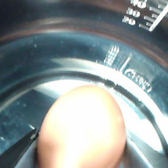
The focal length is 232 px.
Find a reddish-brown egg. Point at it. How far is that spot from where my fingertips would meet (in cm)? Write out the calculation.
Where the fingertips would meet: at (80, 133), depth ~ 13.4 cm
Reddish-brown egg: at (82, 136), depth ~ 10.1 cm
Ahead = object depth - fingertip depth = 10.1 - 13.4 = -3.3 cm
Right of the fingertips ~ 0.1 cm
Down from the fingertips ~ -0.5 cm
Distance = sqrt(ahead**2 + right**2 + down**2) = sqrt((-3.3)**2 + 0.1**2 + (-0.5)**2) = 3.3 cm
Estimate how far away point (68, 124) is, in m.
0.10
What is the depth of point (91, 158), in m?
0.10
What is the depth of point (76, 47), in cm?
15.5
